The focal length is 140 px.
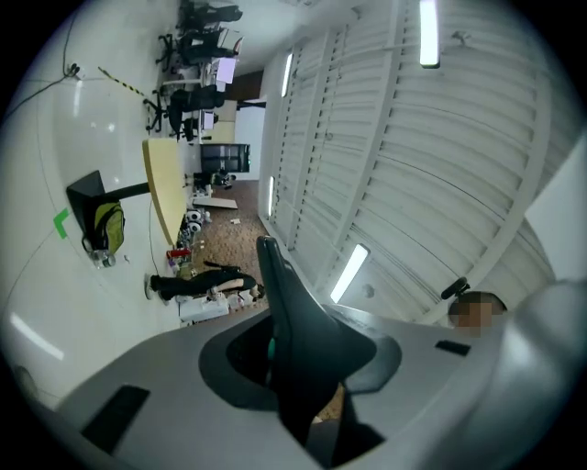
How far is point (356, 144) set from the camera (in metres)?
1.785

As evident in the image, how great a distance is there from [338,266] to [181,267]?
3076mm

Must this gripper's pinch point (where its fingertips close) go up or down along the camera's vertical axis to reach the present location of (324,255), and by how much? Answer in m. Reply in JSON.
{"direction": "down", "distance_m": 0.368}

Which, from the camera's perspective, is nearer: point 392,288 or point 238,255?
point 392,288

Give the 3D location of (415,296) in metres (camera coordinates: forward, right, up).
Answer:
(1.375, 1.544, -0.775)

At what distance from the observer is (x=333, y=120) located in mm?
2012

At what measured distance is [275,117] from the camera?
11.372ft

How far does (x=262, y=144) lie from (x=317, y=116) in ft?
7.856

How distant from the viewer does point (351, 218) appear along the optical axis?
207.5cm

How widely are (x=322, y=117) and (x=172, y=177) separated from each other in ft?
9.089

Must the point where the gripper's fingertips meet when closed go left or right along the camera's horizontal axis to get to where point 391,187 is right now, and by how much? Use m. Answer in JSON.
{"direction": "right", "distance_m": 1.202}

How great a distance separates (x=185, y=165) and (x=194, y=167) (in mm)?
2017

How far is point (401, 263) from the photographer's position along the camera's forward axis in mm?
1539

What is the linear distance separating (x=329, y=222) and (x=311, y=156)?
58.17 inches

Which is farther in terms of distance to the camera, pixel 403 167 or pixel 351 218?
pixel 351 218

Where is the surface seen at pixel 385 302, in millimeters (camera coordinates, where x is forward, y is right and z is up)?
(1768, 1354, -1007)

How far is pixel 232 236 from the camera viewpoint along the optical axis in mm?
4120

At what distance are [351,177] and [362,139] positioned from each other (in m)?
0.609

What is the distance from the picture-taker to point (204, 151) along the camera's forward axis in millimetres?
6726

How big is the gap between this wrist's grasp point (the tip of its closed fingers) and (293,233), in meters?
3.718

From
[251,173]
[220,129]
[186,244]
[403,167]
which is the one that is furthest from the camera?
[251,173]

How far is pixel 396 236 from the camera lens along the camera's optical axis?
156.2cm

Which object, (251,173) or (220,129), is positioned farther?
(251,173)

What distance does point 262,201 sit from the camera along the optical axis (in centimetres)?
505.6

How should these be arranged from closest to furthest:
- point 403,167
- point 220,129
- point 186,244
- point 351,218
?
point 403,167, point 351,218, point 186,244, point 220,129

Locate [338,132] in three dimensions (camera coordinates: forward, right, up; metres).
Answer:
(1.987, 0.728, 1.763)

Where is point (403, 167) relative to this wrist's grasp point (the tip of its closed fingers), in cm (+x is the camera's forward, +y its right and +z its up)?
(120.4, 126.9, 87.3)
